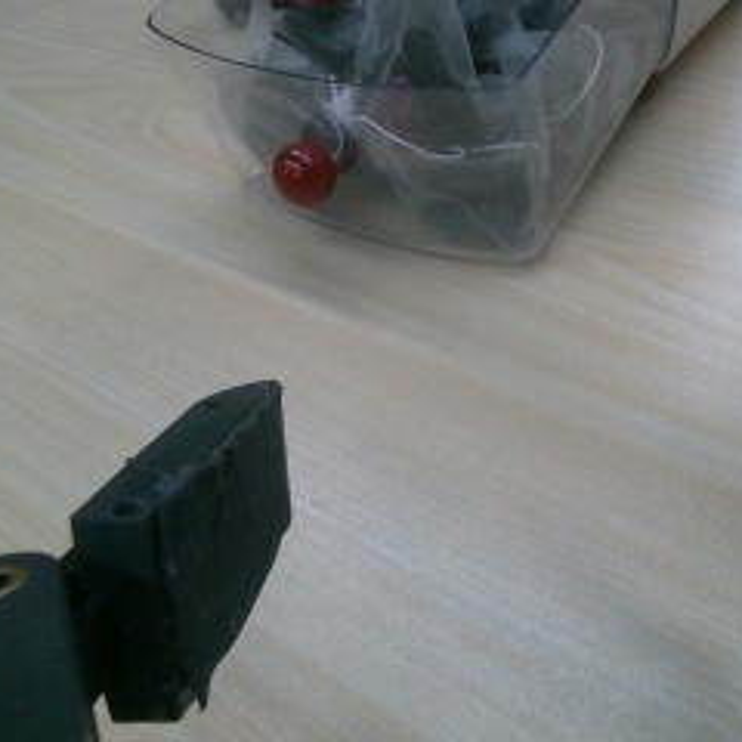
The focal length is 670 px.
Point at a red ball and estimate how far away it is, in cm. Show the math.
Position in the image: (301, 162)
Endpoints: (304, 140), (304, 205)
Size in pixels = 205 - 140 = 65 px
True size ≈ 1.7 cm
Depth = focal length · true size / size in pixels = 670 · 1.7 / 65 = 17.5 cm
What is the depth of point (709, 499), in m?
0.147
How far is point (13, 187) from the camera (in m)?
0.254
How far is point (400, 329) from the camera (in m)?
0.188
